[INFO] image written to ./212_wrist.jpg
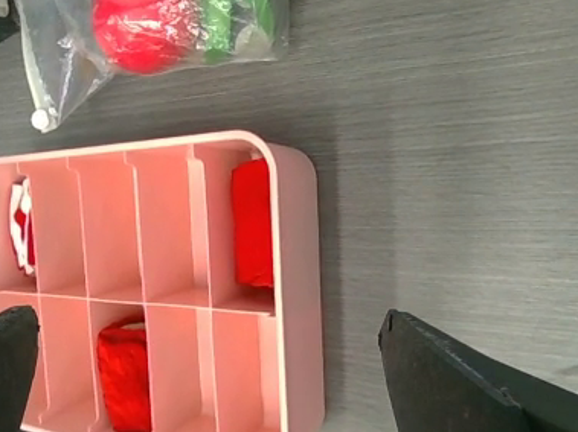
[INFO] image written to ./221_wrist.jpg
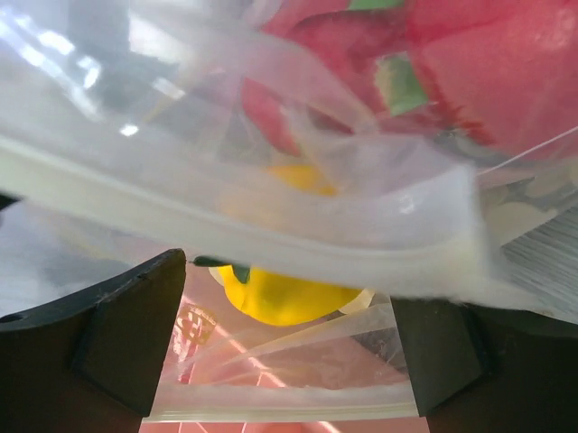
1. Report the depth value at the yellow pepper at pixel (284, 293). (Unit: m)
0.158 metres
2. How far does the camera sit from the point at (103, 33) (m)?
0.273 metres
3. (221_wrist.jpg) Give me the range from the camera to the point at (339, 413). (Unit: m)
0.196 metres
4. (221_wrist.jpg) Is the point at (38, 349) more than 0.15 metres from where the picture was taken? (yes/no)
no
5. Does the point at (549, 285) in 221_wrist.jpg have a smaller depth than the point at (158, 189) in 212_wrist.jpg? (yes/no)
yes
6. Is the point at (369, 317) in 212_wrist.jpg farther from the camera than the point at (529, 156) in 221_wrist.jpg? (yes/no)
yes
